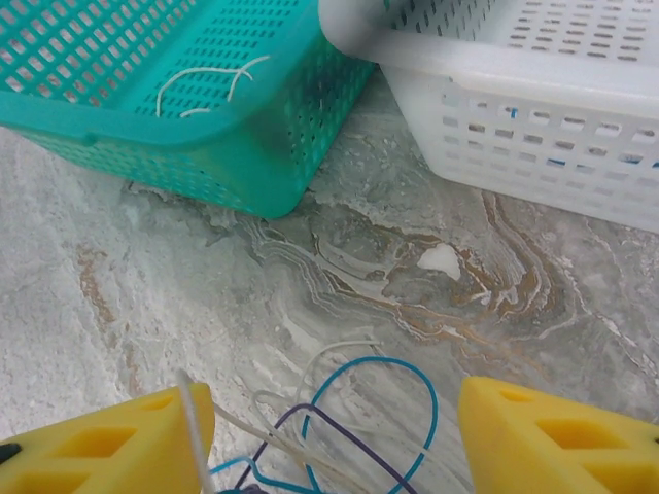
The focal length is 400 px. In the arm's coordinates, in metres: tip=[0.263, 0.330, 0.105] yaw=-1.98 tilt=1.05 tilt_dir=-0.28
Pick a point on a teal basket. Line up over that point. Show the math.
Teal basket: at (258, 154)
Where the gripper would land: (384, 448)
Gap right in the picture ≈ -0.034 m
Gap up in the picture ≈ 0.103 m
Picture right, in the arm's axes = (cos(yaw), sin(yaw)) = (cos(-1.98), sin(-1.98)) = (-0.398, -0.917)
Picture up, in the arm's axes = (-sin(yaw), cos(yaw)) = (0.917, -0.398)
Move = gap right × picture right + gap up × picture up = -0.034 × (-0.398, -0.917) + 0.103 × (0.917, -0.398) = (0.108, -0.010) m
New position = tip + move = (0.263, 0.330) + (0.108, -0.010) = (0.371, 0.320) m
Length of the move = √(0.108² + (-0.010)²) = 0.108 m
Lined up to begin with (within 0.02 m)? 0.108 ≥ 0.02, so no
